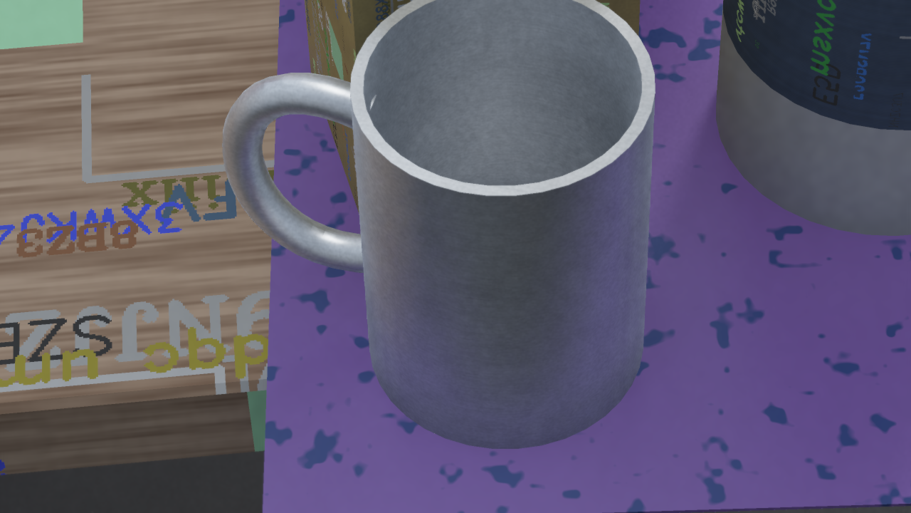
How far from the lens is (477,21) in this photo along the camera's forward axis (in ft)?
2.104

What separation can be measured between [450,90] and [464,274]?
0.063 m

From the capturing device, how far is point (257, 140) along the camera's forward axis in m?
0.648

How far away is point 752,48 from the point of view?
0.682 meters

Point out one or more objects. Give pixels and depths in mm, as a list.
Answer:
- mug [476, 263]: 608 mm

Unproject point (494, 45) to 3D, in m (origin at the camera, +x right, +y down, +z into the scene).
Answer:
(0.009, -0.051, 0.648)

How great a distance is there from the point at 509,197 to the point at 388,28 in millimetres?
60

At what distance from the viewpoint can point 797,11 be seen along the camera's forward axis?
657 millimetres

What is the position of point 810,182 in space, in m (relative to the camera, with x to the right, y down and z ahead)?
(0.092, -0.019, 0.696)

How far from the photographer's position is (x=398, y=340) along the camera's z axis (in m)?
0.646

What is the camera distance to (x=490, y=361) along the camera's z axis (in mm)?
634

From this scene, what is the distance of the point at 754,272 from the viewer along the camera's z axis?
695 mm

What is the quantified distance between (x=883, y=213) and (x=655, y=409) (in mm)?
84

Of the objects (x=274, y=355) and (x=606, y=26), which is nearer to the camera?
(x=606, y=26)

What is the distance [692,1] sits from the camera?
2.501 feet

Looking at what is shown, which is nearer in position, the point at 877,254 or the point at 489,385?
the point at 489,385

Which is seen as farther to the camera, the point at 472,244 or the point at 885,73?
the point at 885,73
